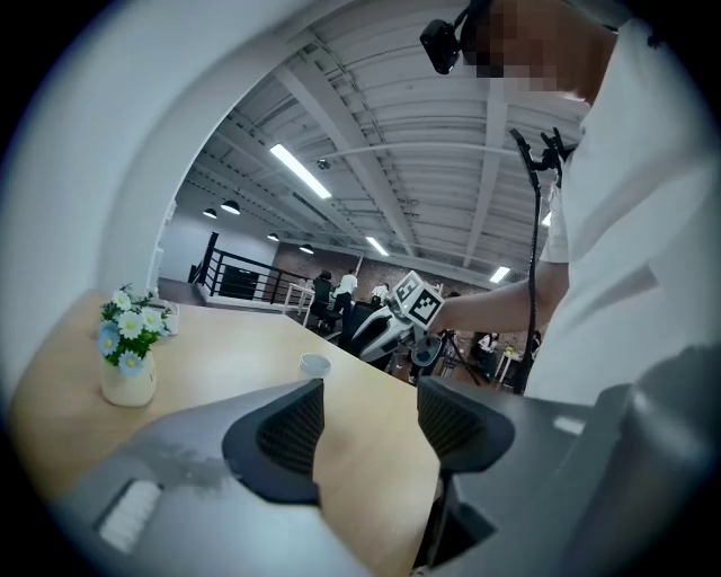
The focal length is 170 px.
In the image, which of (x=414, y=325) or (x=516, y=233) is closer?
(x=414, y=325)

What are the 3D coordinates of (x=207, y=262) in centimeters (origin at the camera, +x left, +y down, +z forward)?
(339.7, -62.5, 292.0)

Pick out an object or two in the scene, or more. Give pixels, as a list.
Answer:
- tiny cup [316,364]

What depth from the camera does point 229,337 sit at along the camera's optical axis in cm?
50.0

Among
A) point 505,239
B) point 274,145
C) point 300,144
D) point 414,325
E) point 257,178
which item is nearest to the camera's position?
point 414,325

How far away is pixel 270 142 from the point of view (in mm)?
2072

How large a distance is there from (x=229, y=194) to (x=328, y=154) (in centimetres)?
443.0

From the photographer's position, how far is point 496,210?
210.2 cm

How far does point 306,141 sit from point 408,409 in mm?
3299

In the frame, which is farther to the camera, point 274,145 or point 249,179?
point 249,179

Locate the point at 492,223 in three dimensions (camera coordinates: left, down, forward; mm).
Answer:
(-2232, -1160, 2418)

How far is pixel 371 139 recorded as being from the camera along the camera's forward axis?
5.777ft

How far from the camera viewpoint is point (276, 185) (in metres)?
3.486

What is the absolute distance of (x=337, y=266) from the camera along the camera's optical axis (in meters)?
4.902

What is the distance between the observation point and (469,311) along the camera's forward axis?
299 mm

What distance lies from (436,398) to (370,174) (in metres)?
2.653

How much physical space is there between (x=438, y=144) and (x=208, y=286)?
4201 millimetres

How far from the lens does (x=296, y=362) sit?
0.542m
